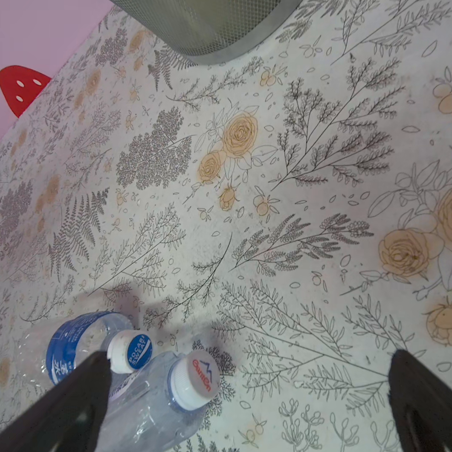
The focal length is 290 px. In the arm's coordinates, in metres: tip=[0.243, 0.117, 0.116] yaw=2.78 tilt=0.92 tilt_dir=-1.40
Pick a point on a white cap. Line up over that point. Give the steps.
White cap: pixel (196, 374)
Where the gripper would land: (346, 337)
Offset right in the image ≈ -0.093 m
Offset up in the image ≈ -0.025 m
Image right, in the arm's axes = (cos(yaw), sin(yaw)) = (cos(2.78), sin(2.78)) = (-0.935, 0.354)
Image up, in the arm's axes = (-sin(yaw), cos(yaw)) = (-0.354, -0.935)
Move = offset right × image right + offset up × image up = -0.093 × (-0.935, 0.354) + (-0.025) × (-0.354, -0.935) = (0.096, -0.010) m
Target = tip + move = (0.243, 0.117) + (0.096, -0.010) = (0.339, 0.107) m
Length of the move = √(0.096² + (-0.010)²) = 0.097 m
Lined up already (within 0.02 m)? 0.097 ≥ 0.02, so no
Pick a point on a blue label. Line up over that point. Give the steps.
Blue label: pixel (60, 361)
Where the gripper would land: (346, 337)
Offset right in the image ≈ -0.221 m
Offset up in the image ≈ -0.027 m
Image right, in the arm's axes = (cos(yaw), sin(yaw)) = (cos(2.78), sin(2.78)) = (-0.935, 0.354)
Image up, in the arm's axes = (-sin(yaw), cos(yaw)) = (-0.354, -0.935)
Move = offset right × image right + offset up × image up = -0.221 × (-0.935, 0.354) + (-0.027) × (-0.354, -0.935) = (0.216, -0.053) m
Target = tip + move = (0.243, 0.117) + (0.216, -0.053) = (0.459, 0.064) m
Length of the move = √(0.216² + (-0.053)²) = 0.222 m
Lined up already (within 0.02 m)? 0.222 ≥ 0.02, so no
